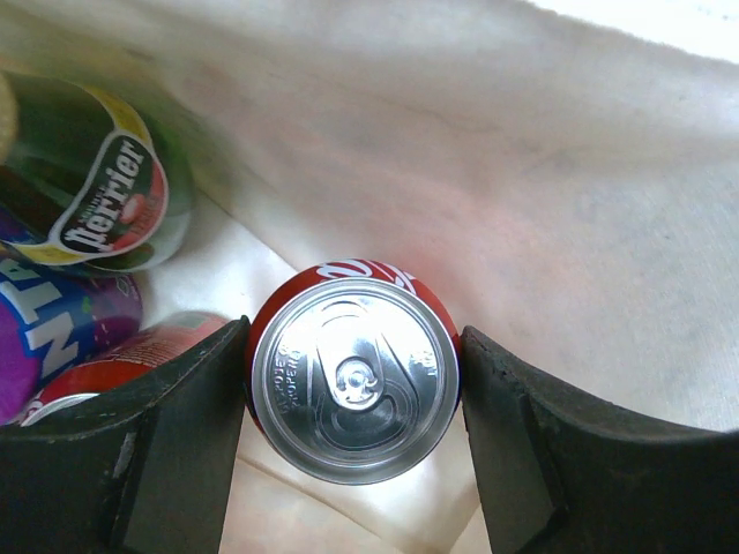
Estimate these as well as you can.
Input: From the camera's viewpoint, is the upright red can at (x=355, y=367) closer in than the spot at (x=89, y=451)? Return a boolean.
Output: False
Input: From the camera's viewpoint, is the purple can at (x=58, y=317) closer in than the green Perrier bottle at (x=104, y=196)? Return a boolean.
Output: False
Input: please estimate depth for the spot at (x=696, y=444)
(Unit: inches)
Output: Around 1.8 in
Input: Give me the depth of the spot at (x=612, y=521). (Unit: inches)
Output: Around 2.5 in
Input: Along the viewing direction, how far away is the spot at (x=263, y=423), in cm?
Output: Around 12.0 cm
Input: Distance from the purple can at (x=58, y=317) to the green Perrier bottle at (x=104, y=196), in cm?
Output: Around 6.7 cm
